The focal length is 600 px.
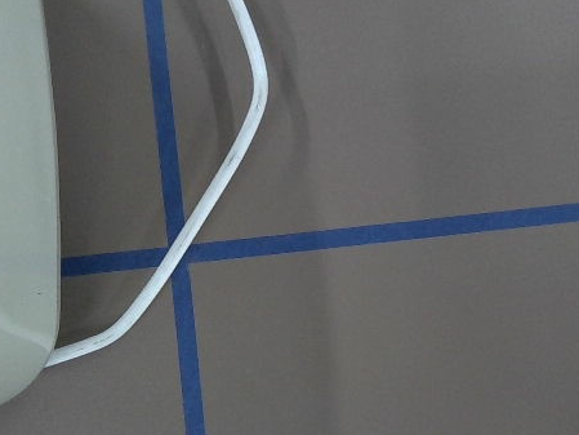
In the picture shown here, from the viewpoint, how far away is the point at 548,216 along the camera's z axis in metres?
0.326

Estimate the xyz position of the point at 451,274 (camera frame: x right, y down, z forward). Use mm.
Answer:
(88, 31, 321)

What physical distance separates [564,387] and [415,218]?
12.1cm

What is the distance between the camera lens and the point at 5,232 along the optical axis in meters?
0.235

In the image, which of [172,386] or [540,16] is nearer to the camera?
[172,386]

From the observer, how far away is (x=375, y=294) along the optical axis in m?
0.319

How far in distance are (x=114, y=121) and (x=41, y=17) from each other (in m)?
0.060

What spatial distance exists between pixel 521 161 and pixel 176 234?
0.192m

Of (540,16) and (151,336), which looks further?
(540,16)

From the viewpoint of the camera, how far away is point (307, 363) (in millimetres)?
314

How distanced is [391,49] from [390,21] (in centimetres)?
1.6

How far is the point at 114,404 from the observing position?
1.012 feet

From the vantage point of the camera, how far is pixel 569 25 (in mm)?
338

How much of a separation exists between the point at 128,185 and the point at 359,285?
13.4 centimetres

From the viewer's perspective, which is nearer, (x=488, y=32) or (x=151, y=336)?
(x=151, y=336)

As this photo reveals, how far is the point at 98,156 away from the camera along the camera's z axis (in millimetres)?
322

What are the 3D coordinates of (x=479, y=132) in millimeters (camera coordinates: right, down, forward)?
(104, -47, 330)

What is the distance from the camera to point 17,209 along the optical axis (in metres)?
0.248

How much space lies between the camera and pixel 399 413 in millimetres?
313

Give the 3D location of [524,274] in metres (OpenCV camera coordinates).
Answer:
(0.128, 0.031, 0.323)

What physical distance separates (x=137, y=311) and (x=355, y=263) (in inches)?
4.59
